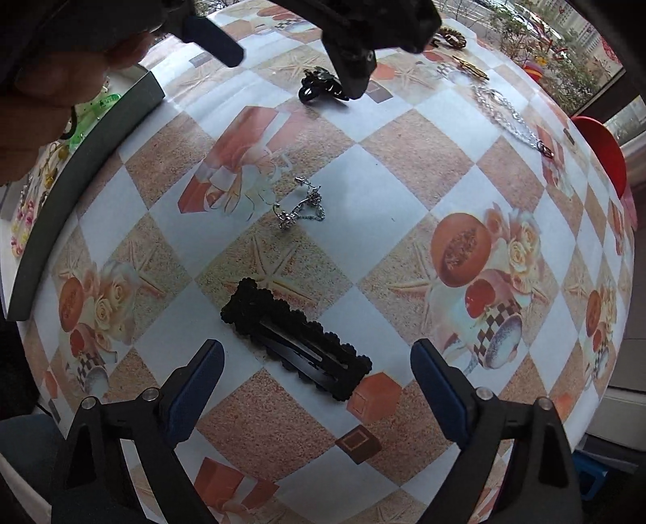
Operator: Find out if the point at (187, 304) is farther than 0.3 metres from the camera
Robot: no
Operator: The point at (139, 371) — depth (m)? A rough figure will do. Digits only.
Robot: 0.13
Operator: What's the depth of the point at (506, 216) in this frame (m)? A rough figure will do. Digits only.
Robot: 0.14
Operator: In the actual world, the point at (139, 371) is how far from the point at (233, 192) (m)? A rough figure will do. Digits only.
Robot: 0.13
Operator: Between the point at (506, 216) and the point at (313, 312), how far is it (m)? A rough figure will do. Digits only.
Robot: 0.16
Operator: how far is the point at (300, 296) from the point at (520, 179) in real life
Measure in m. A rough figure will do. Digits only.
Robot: 0.20
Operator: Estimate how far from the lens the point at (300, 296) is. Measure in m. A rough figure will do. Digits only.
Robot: 0.13
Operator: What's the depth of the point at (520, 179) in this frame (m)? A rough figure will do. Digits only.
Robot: 0.15
